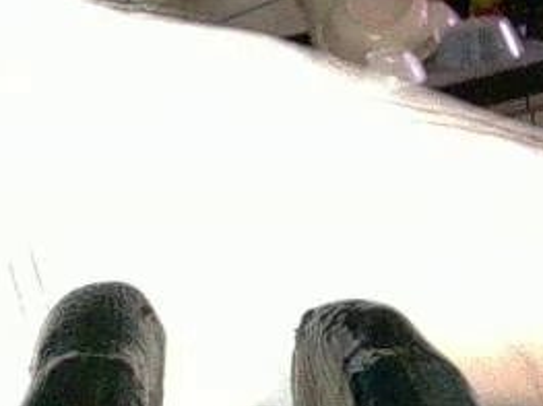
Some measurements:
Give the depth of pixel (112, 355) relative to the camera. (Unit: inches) Approx. 3 in.
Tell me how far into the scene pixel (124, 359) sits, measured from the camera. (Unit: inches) Approx. 3 in.
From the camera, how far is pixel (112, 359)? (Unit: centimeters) Approx. 8 cm.
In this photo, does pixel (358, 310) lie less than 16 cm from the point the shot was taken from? Yes.
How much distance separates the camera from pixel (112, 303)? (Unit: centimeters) Approx. 9 cm.
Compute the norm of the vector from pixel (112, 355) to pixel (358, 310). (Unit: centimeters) Approx. 3 cm.
